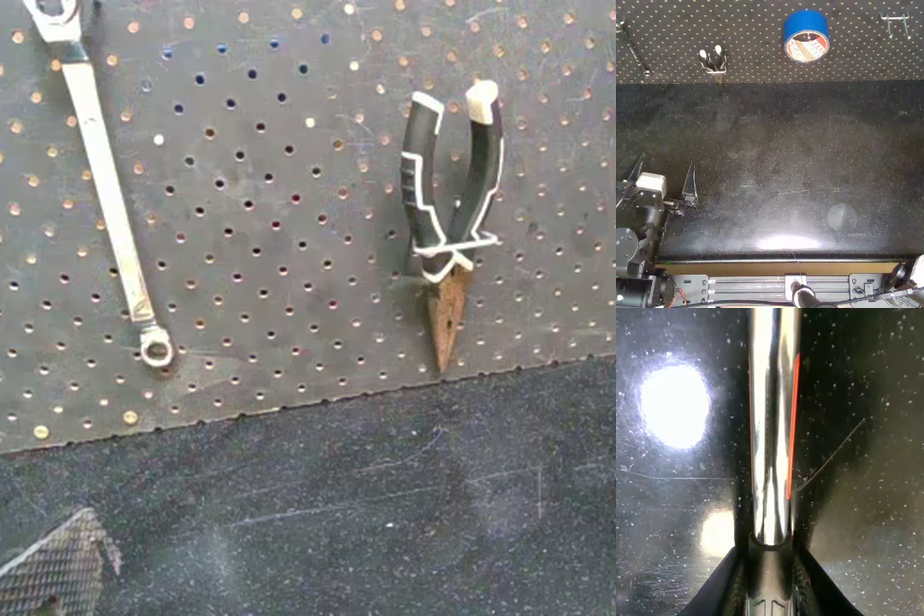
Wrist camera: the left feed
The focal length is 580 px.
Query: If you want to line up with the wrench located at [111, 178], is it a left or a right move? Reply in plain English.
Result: To line up with the wrench located at [111, 178], the gripper must shift left.
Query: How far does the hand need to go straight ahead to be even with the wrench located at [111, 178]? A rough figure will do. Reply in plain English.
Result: Along the tool axis, the wrench located at [111, 178] sits beyond the tool tip by 212 mm.
